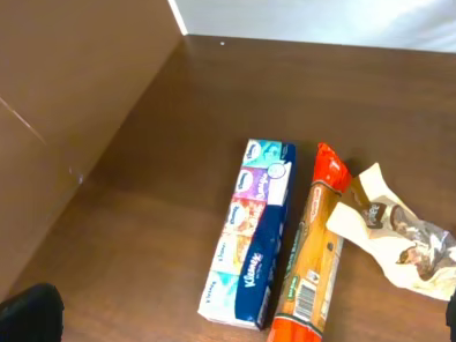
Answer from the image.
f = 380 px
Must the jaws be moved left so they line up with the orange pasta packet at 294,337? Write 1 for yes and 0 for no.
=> 0
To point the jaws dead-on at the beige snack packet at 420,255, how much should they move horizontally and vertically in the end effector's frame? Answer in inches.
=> 7.3 to the right, 8.8 down
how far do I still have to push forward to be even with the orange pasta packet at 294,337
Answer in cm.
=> 21.5
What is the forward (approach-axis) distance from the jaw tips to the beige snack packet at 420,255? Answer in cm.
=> 29.5
